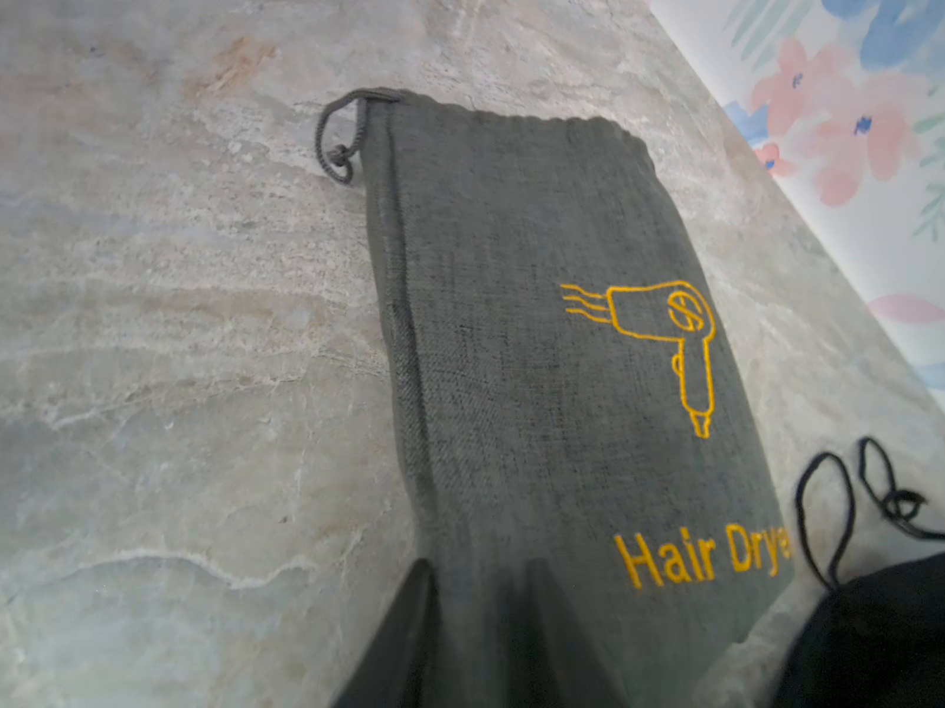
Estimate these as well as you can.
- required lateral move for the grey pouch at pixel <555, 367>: Right.
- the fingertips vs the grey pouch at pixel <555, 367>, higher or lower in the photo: Lower.
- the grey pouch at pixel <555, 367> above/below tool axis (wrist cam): Up by 2 cm.
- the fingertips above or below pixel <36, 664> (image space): Above.
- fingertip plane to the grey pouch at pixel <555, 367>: 7 cm.
